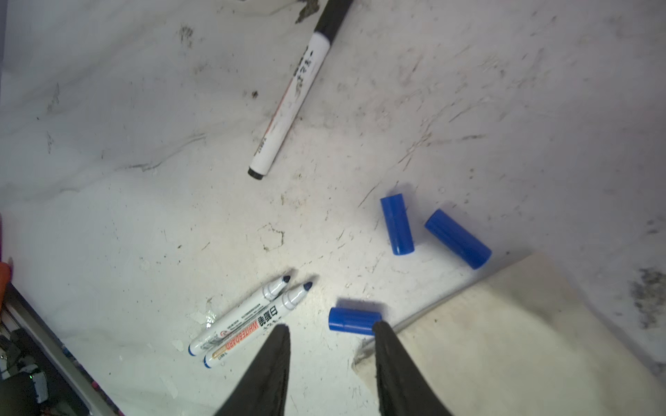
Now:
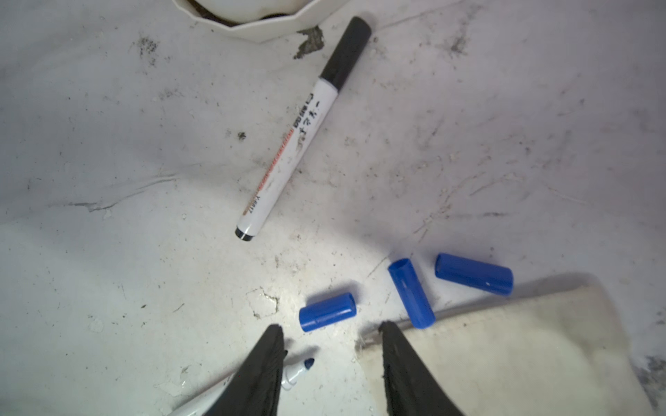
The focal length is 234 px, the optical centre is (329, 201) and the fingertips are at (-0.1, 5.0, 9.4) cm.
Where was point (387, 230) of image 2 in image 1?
[375, 162]
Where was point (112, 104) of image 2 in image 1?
[161, 83]
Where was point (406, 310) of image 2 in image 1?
[393, 236]
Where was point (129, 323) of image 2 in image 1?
[168, 262]
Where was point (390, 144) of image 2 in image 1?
[376, 84]
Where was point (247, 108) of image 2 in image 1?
[259, 70]
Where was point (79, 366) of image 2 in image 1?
[132, 300]
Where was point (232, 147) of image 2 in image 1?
[247, 104]
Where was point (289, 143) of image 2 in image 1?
[289, 90]
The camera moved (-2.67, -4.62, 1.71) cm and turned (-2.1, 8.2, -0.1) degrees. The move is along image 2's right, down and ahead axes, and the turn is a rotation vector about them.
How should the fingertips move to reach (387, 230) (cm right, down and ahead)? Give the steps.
Match in image 1: (375, 162)
Lens distortion: small
With the camera's turn undone = (375, 162) rotated by (2.1, -8.2, 0.1) degrees = (341, 154)
Disparity in y = 154 - 230 = -76 px
Pixels from centre = 154 - 201 = -47 px
Depth = (focal length * move down - pixels from centre * move ahead) / disparity = (234 * (-4.62) - (-47) * 1.71) / (-76) = (-1081.08 - (-80.37)) / (-76) = -1000.71 / (-76) = 13.2 cm
Right of the camera = (x - centre x) * depth / focal length = (387 - 329) * 13.2 / 234 = 3.3 cm
Down from the camera = (y - centre y) * depth / focal length = (230 - 201) * 13.2 / 234 = 1.6 cm
From the fingertips = (right, down, depth) - fingertips = (3.3, 1.6, 13.2) - (-0.1, 5.0, 9.4) = (3.4, -3.4, 3.8) cm
Between the fingers? no
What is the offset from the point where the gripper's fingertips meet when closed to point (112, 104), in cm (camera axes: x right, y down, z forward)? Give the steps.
Match in image 1: (161, 83)
Lens distortion: small, but non-square pixels can throw off triangulation
Depth ≈ 18.2 cm
Right of the camera ≈ -16.9 cm
Down from the camera ≈ -7.1 cm
From the fingertips = (right, down, depth) - fingertips = (-16.9, -7.1, 18.2) - (-0.1, 5.0, 9.4) = (-16.8, -12.1, 8.8) cm
Between the fingers? no
